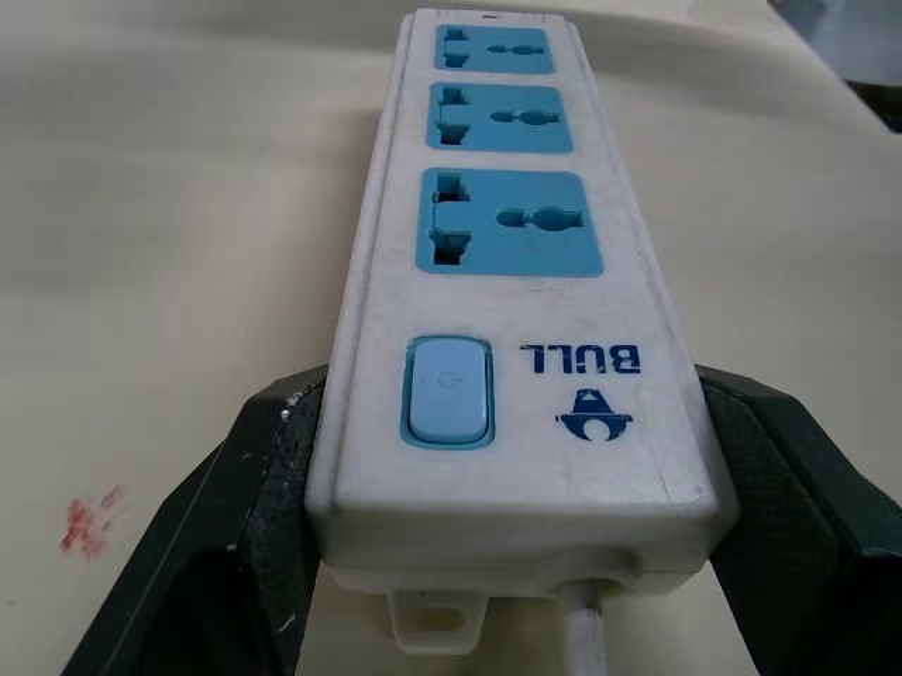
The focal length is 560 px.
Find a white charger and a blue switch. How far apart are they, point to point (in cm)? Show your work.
White charger: at (517, 442), depth ≈ 7.4 cm
Blue switch: at (448, 380), depth ≈ 7.9 cm
Offset across the image ≈ 1.2 cm
Depth offset = 7.9 - 7.4 = 0.5 cm
Straight-line distance = √(offset across the image² + depth offset²) = √(1.2² + 0.5²) = 1.3 cm
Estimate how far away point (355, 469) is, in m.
0.071
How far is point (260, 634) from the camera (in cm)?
6.2
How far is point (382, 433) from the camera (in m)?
0.074
